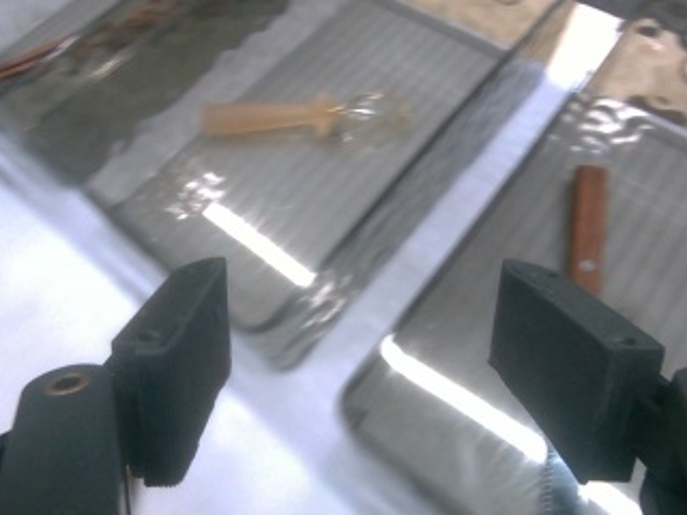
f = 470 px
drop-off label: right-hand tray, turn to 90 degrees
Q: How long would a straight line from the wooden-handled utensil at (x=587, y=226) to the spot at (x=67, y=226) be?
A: Somewhere around 0.294 meters.
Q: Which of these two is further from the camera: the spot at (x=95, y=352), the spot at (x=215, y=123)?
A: The spot at (x=215, y=123) is more distant.
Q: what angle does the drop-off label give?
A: 90 degrees
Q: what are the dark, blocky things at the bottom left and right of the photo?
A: they look like the fingers of the gripper.
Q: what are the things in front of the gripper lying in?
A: they're lying in clear, shiny trays with ridged bottoms.
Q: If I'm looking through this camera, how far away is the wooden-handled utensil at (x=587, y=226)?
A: It's about 0.248 meters away.
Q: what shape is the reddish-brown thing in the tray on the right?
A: a long, narrow bar
